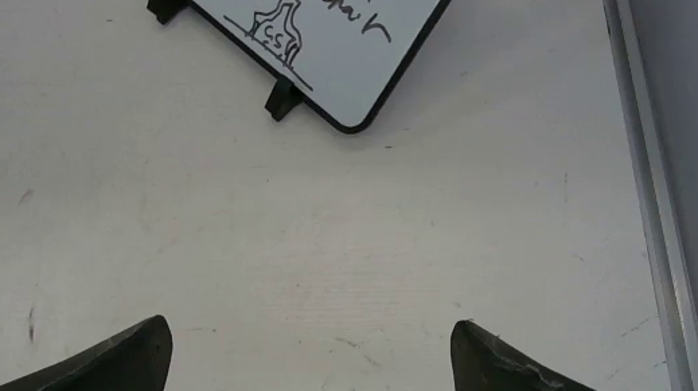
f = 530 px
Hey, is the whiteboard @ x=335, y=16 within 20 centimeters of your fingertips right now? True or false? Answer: False
